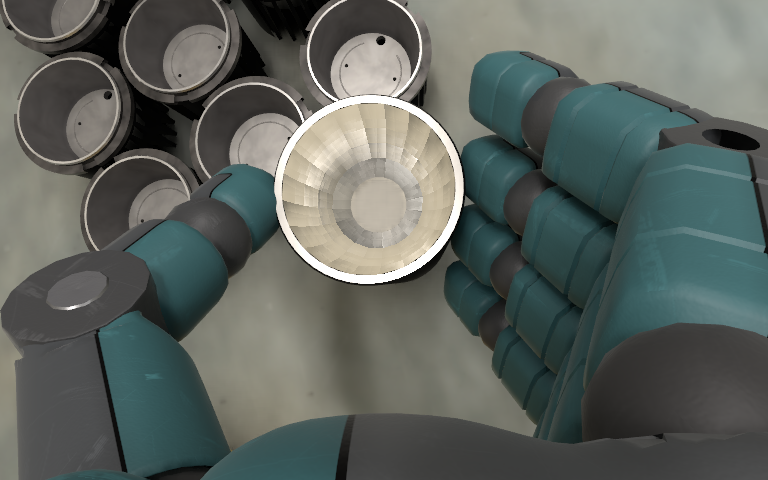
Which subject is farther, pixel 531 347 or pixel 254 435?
pixel 254 435

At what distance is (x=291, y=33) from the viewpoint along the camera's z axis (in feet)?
1.004

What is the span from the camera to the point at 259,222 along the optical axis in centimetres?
15.3

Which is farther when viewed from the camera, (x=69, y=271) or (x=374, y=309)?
(x=374, y=309)

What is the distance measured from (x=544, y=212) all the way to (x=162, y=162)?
0.215m

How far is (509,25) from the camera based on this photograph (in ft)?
0.990

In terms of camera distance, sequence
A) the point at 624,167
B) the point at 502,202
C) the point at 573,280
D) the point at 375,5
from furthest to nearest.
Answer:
the point at 375,5
the point at 502,202
the point at 573,280
the point at 624,167

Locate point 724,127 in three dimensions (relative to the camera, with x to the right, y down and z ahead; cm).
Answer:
(7.0, -2.3, 9.4)

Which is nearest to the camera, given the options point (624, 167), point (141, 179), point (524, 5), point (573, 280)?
point (624, 167)

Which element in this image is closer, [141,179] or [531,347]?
[531,347]

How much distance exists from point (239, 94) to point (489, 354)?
0.216 metres

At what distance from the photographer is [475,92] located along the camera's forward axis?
143 mm

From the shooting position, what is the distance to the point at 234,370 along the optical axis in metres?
0.300

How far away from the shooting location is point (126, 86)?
0.265m

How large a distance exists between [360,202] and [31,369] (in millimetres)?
127

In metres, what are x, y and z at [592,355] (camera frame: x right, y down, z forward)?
(0.030, 0.017, 0.066)

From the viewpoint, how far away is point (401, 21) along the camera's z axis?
25.7 centimetres

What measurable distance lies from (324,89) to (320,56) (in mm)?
28

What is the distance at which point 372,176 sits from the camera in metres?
0.195

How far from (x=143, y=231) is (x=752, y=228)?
5.35 inches

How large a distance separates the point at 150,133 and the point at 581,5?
290 millimetres

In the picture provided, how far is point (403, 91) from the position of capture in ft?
0.804

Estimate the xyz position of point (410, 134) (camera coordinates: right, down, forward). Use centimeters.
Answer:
(1.0, -4.0, 17.3)
